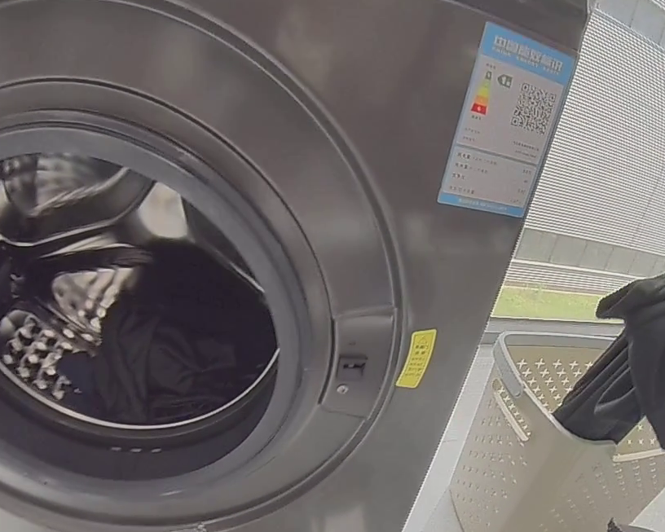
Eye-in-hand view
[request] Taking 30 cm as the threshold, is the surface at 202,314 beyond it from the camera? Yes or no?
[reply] Yes.
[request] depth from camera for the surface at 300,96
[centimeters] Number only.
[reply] 22.2
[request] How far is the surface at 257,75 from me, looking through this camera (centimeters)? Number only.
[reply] 21.5
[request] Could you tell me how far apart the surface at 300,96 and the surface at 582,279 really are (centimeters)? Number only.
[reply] 141.1
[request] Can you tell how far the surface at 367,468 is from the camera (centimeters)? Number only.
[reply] 36.1
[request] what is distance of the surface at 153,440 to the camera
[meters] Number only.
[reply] 0.396
